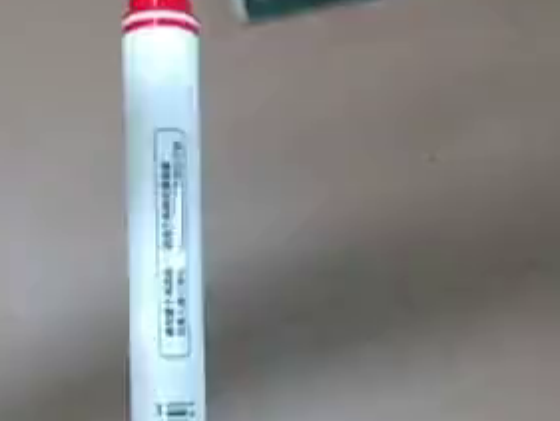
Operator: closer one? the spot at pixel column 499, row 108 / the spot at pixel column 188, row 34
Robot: spot at pixel column 188, row 34
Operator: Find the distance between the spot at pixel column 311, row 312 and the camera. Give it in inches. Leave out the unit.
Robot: 24.3
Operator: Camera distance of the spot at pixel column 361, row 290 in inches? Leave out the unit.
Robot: 24.4
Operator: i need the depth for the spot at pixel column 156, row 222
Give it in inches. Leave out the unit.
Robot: 5.9
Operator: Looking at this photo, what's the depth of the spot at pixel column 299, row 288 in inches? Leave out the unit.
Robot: 23.7
